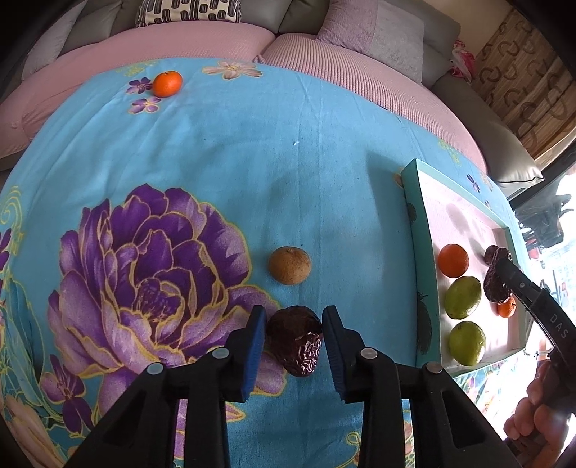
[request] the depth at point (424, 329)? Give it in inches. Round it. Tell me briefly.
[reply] 6 inches or so.
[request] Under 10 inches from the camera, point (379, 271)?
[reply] Yes
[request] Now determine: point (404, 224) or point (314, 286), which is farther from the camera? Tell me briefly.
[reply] That would be point (404, 224).
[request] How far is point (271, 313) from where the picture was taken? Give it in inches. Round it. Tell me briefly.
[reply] I'd say 6 inches.
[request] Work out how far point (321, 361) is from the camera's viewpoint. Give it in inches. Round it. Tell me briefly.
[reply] Point (321, 361) sits about 5 inches away.
